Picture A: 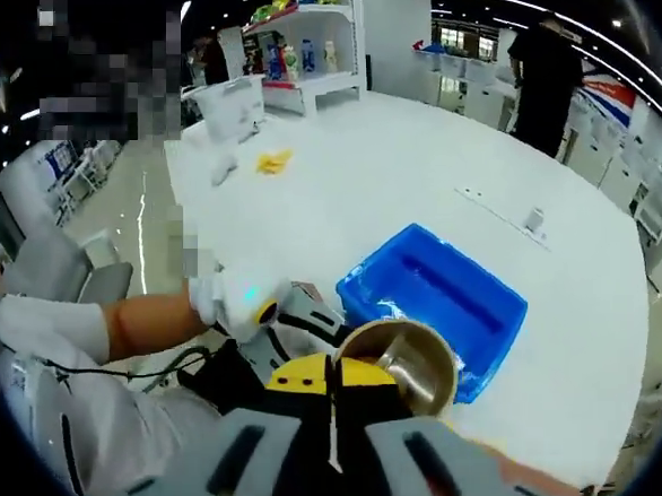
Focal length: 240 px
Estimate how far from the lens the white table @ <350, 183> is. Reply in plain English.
The range from the camera to the white table @ <350, 183> is 57.2 centimeters.
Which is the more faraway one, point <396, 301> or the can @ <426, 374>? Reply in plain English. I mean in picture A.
Seen from the camera, of point <396, 301> and the can @ <426, 374> the further one is point <396, 301>.
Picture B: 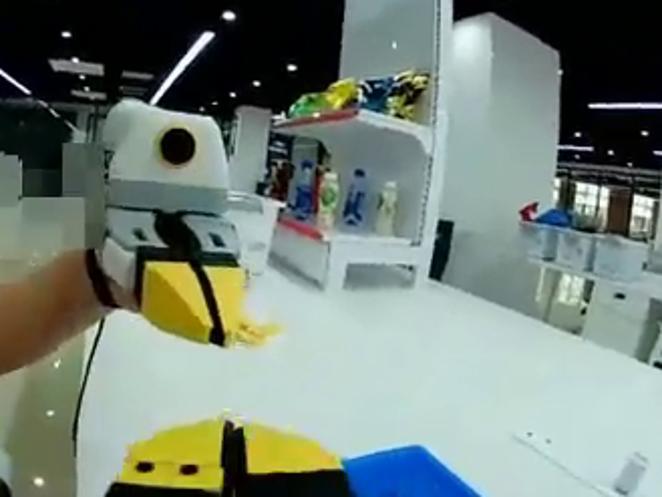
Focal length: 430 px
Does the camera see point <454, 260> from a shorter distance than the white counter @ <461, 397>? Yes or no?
no
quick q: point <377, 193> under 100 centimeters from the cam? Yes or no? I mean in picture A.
yes
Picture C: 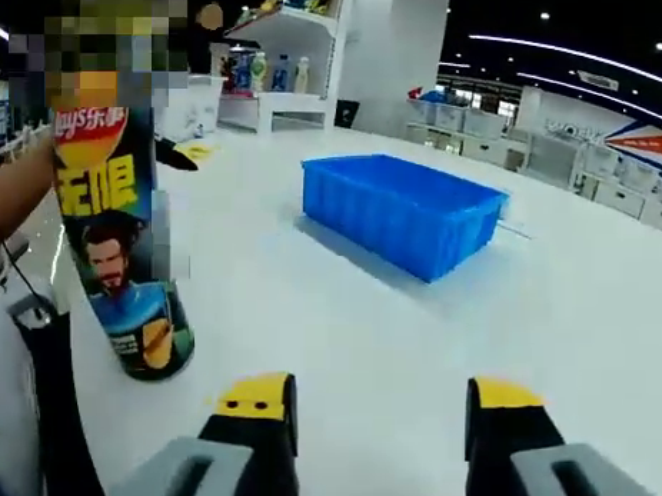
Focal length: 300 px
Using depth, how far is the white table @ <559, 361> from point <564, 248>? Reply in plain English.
The white table @ <559, 361> and point <564, 248> are 27.8 centimeters apart.
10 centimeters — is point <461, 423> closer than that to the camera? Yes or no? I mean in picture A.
no
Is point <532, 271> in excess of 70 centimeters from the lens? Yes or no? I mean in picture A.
no
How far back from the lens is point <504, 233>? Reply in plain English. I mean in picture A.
The distance between the lens and point <504, 233> is 41.0 centimeters.
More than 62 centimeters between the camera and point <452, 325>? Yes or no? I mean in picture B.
yes
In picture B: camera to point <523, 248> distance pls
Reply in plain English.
Point <523, 248> appears at a camera distance of 270.5 centimeters.
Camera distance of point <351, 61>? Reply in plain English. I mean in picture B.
In camera coordinates, point <351, 61> has a depth of 175.3 centimeters.
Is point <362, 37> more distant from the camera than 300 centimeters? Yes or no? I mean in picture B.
no
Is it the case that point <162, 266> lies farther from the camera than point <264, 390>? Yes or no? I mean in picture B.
no
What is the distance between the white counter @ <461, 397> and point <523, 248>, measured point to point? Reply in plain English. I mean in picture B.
Straight-line distance, the white counter @ <461, 397> to point <523, 248>: 232.8 centimeters.
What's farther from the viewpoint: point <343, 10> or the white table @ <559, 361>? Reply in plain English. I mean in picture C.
As for point <343, 10> and the white table @ <559, 361>, the farther away is point <343, 10>.
